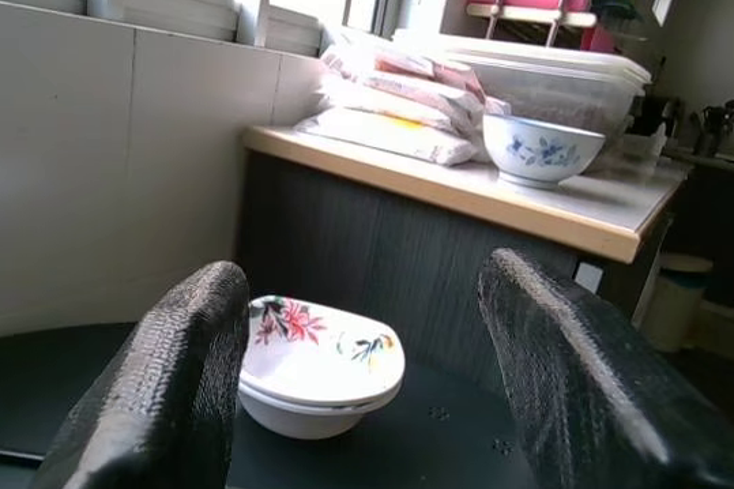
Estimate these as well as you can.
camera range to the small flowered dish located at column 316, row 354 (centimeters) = 45.2
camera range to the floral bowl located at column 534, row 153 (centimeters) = 52.0
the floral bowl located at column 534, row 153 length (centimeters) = 9.8
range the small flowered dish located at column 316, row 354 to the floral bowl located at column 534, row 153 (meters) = 0.280
